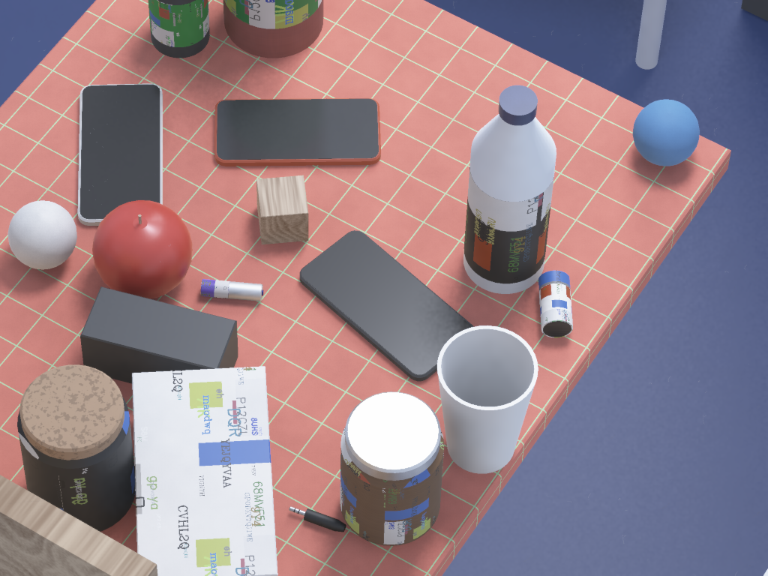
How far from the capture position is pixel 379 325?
2423 millimetres

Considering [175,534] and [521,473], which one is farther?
[521,473]

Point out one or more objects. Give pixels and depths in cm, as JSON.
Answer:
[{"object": "cup", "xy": [487, 382], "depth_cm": 234.8}, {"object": "plug", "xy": [321, 519], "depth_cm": 231.7}]

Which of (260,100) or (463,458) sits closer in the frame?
(463,458)

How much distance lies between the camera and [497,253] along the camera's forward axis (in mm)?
2407

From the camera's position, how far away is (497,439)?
230.4 centimetres

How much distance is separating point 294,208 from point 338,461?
0.227m

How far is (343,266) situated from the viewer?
245.6 centimetres

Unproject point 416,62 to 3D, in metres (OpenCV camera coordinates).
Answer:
(0.029, -0.197, 2.592)

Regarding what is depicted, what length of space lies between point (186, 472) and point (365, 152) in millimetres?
384

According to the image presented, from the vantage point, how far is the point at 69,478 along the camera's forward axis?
7.345 feet

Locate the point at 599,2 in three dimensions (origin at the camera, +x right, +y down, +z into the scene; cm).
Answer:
(27.6, -36.6, 379.5)

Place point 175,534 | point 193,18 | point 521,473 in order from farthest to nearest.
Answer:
point 521,473 → point 193,18 → point 175,534

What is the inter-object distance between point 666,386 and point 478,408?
4.052 ft

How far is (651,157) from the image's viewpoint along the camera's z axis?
98.63 inches

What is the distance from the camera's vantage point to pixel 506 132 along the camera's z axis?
7.576 feet

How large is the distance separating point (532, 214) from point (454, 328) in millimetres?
123

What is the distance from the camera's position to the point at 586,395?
3454mm
